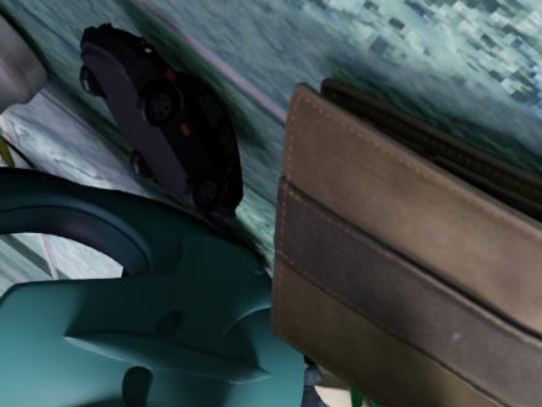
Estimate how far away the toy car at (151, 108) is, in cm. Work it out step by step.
Edge pixels: (79, 68), (243, 185)
True size: about 7.8 cm
Size in the image = sqrt((243 - 79)^2 + (185 - 68)^2) = 201 px
Focal length: about 1130 px
Depth = focal length * true size / size in the image = 1130 * 7.8 / 201 = 43.9 cm
